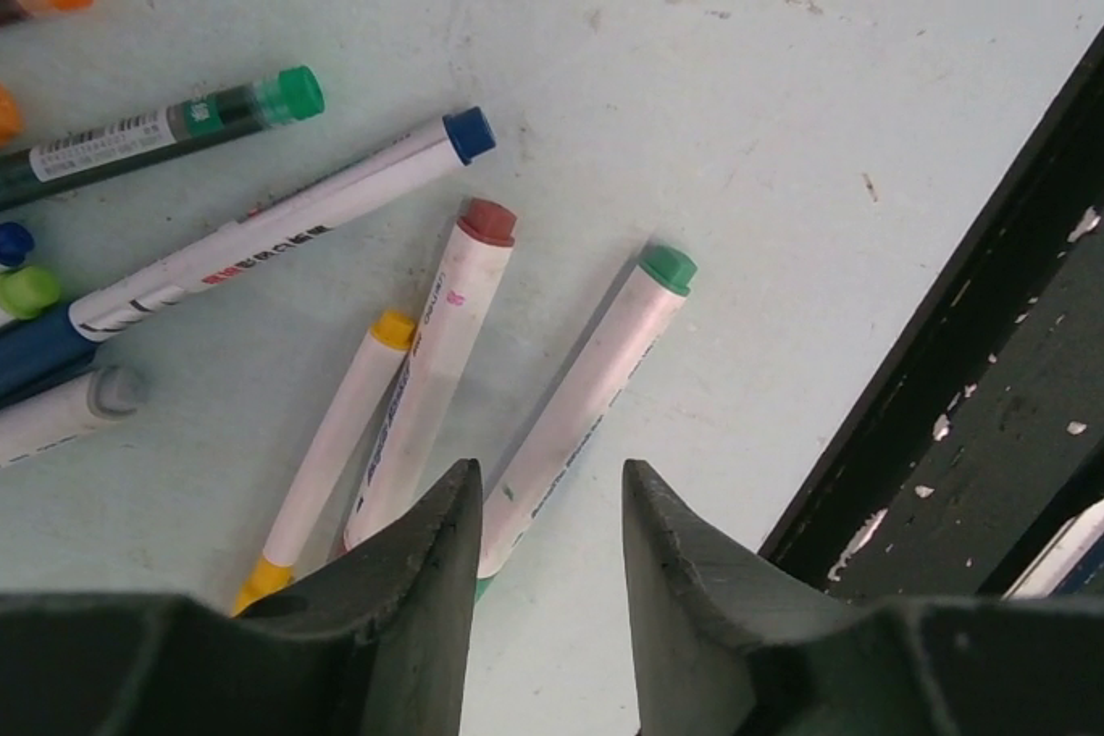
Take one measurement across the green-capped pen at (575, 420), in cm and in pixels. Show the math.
Physical size ≈ 1.4 cm
Opposite edges: (545, 400), (593, 433)
Size in pixels = √((593 − 545)² + (433 − 400)²) = 58 px
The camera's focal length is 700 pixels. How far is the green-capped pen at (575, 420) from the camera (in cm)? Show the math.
Depth = focal length × physical size / size in pixels = 700 × 1.4 / 58 = 16.9 cm
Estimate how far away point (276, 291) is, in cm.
15.7
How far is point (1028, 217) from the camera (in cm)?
15.4
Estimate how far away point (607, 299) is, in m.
0.159
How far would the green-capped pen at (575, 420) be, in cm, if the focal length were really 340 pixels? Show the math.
Depth = focal length × physical size / size in pixels = 340 × 1.4 / 58 = 8.2 cm
